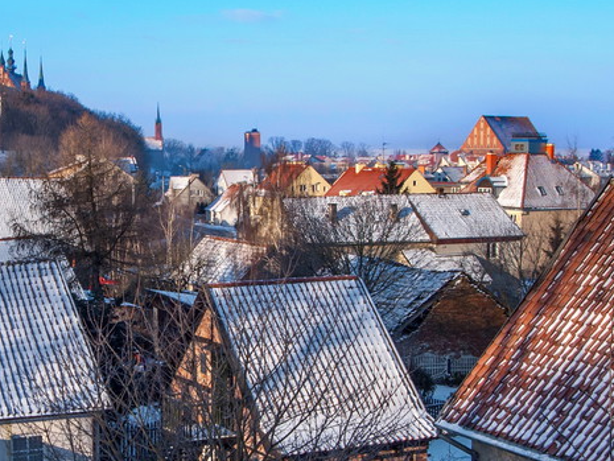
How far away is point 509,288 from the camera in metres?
30.3

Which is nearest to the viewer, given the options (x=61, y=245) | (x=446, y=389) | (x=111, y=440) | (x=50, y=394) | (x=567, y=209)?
(x=111, y=440)

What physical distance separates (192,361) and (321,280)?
744 centimetres

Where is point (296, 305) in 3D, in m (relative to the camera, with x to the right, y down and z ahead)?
(-0.19, 1.38, 16.36)

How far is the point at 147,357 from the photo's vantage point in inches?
483

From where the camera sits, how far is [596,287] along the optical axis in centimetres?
1176

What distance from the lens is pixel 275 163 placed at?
5803cm

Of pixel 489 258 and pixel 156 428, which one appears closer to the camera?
pixel 156 428

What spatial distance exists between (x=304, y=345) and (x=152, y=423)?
6.66 m

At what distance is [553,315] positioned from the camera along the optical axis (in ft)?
39.2

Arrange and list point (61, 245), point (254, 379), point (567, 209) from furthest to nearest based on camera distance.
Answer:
1. point (567, 209)
2. point (61, 245)
3. point (254, 379)

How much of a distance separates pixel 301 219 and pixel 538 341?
62.2ft

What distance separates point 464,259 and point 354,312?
18.6 metres

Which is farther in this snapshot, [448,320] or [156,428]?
[448,320]

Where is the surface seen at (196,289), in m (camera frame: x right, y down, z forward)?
(-3.12, 1.67, 25.09)

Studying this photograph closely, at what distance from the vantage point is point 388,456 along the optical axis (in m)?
13.6

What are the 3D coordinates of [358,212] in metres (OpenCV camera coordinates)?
(1.78, -0.64, 30.98)

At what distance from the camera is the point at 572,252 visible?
12.5 meters

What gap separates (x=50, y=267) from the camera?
18.6 m

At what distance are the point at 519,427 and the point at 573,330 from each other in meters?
1.51

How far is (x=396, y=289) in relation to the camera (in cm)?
2523

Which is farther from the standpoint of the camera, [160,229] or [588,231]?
[160,229]

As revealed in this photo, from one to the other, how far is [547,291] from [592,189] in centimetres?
4294
